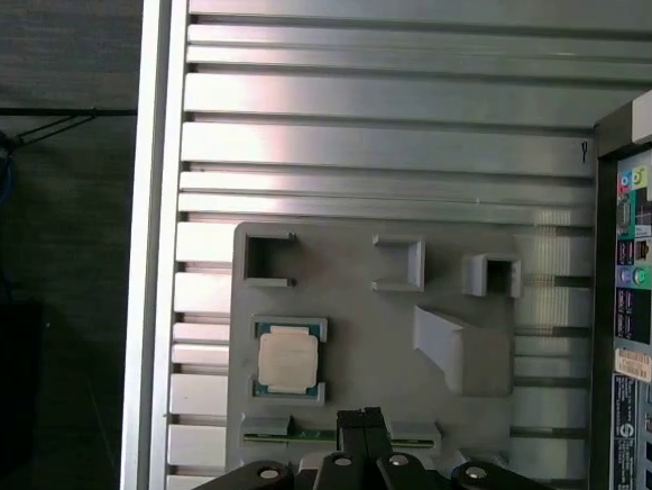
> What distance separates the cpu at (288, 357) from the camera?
12.8 inches
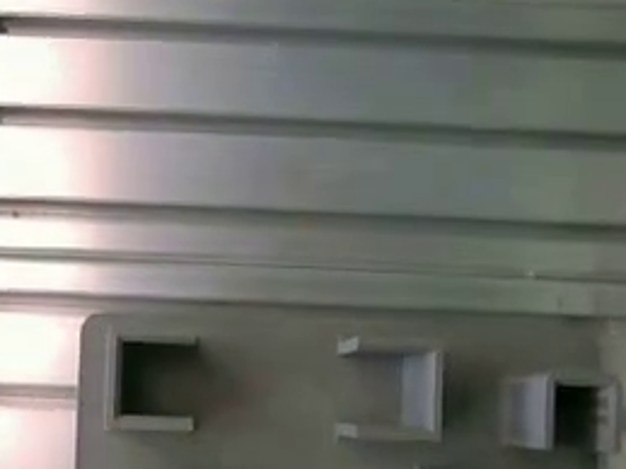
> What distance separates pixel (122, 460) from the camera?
15.1 inches
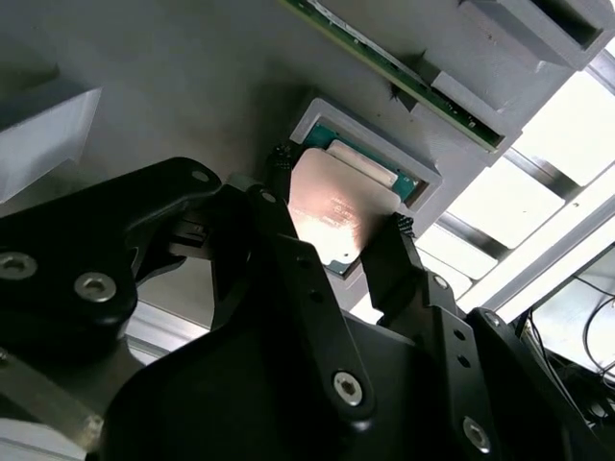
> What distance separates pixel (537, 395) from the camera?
3.4 inches
